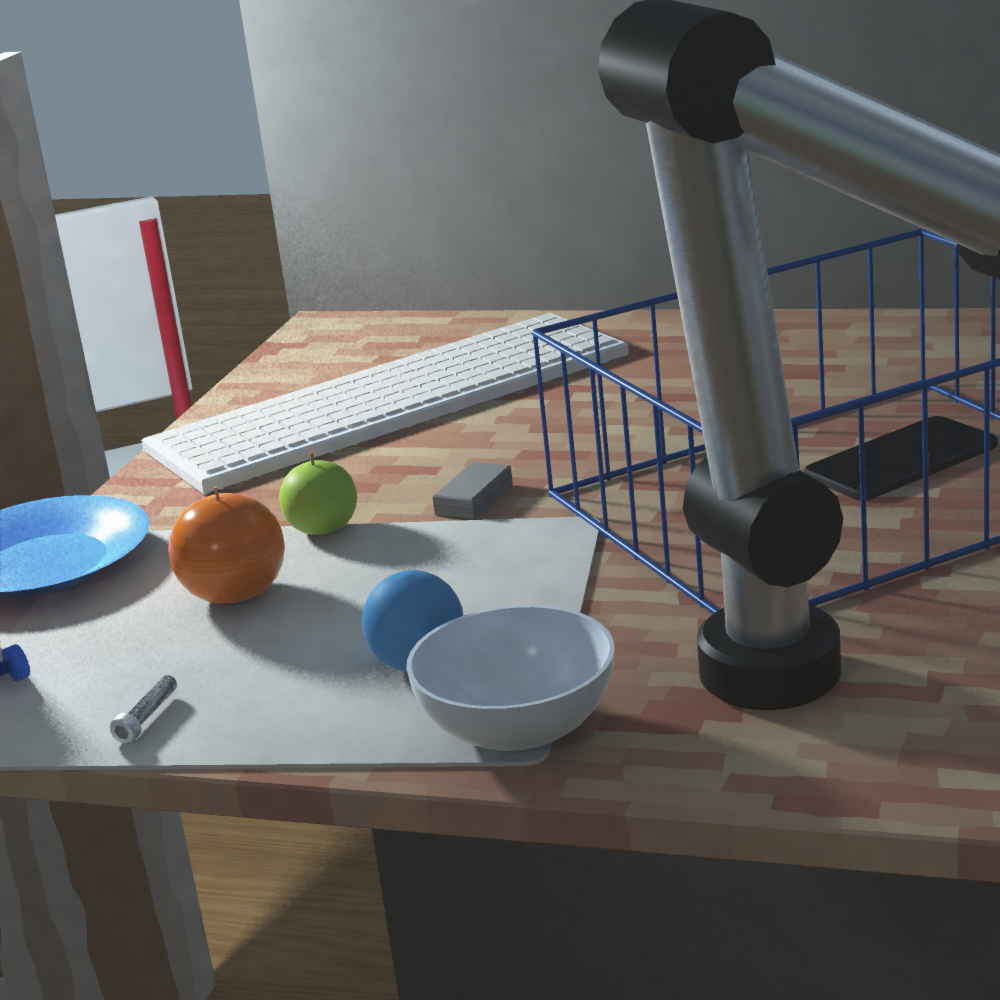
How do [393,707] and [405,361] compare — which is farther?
[405,361]

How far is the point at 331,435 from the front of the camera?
1595 millimetres

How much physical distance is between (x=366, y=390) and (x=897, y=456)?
1.613 ft

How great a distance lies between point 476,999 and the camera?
7.561 ft

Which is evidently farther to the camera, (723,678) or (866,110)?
(723,678)

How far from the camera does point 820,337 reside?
1525mm

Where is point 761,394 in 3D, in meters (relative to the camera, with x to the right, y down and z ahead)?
(0.150, -0.061, 1.069)

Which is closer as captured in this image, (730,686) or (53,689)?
(730,686)

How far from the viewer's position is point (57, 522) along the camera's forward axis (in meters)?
1.490

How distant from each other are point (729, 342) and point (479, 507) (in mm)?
429

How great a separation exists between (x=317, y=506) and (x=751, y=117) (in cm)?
54.1

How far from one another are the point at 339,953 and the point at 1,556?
118.5 centimetres

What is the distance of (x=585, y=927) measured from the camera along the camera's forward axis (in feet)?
7.239

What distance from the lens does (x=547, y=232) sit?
6.057 feet

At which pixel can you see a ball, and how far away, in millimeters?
(406, 613), 1187 millimeters

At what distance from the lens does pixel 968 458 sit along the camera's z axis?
1443 millimetres

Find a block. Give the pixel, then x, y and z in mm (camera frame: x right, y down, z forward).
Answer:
(472,490), at (-21, -7, 1448)

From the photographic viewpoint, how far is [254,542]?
4.296 feet

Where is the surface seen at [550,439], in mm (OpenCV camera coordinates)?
(43, -51, 1572)
